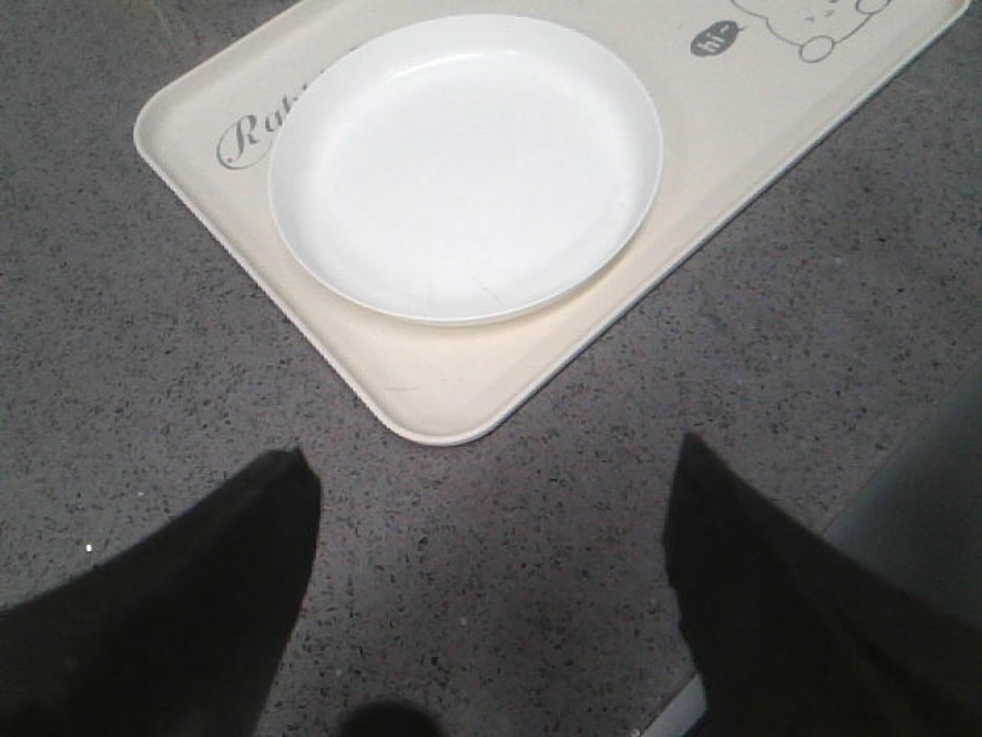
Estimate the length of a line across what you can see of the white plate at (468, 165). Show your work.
True size ≈ 18.2 cm
Edges: (270, 169), (660, 169)
Size in pixels = 660 - 270 = 390 px
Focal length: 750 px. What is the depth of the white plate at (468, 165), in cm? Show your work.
Distance from the camera = focal length * true size / size in pixels = 750 * 18.2 / 390 = 35.0 cm
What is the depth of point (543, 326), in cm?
32.5
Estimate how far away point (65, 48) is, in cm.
45.0
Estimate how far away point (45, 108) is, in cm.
42.7
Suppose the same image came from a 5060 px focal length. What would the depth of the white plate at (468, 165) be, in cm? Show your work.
Distance from the camera = focal length * true size / size in pixels = 5060 * 18.2 / 390 = 236.1 cm
